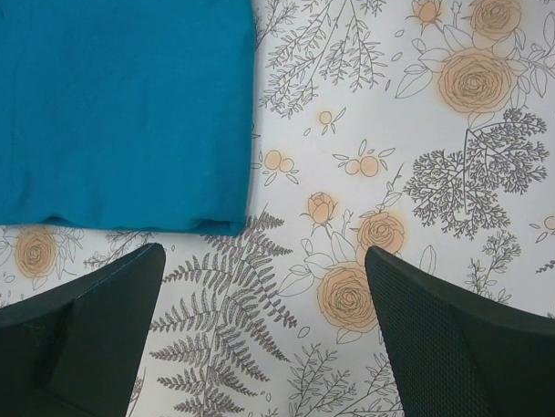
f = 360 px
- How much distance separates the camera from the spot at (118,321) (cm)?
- 10.5 cm
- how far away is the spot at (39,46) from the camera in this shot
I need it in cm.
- 25.4 cm
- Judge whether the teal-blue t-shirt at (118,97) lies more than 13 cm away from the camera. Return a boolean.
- true
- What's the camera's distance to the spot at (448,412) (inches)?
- 3.2 in
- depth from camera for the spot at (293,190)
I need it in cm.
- 22.9 cm
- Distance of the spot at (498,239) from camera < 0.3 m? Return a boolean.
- true
